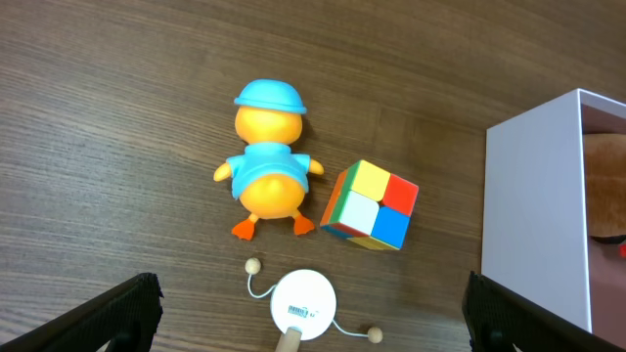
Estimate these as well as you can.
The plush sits 29.8 cm from the gripper's fingertips.
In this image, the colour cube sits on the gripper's right.
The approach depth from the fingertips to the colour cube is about 11.7 cm.
